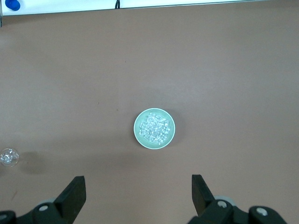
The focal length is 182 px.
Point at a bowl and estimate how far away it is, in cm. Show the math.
Position in the image: (137, 129)
Edge pixels: (133, 128), (175, 128)
Size in pixels = 175 - 133 = 42 px
Actual size ≈ 13.7 cm
Distance from the camera = focal length * actual size / size in pixels = 182 * 13.7 / 42 = 59.4 cm
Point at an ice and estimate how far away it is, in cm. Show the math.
Position in the image: (155, 128)
Edge pixels: (141, 122), (168, 135)
Size in pixels = sqrt((168 - 141)^2 + (135 - 122)^2) = 30 px
Actual size ≈ 10.0 cm
Distance from the camera = focal length * actual size / size in pixels = 182 * 10.0 / 30 = 60.7 cm
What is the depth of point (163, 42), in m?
0.63
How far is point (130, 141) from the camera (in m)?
0.64
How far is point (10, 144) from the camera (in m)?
0.65
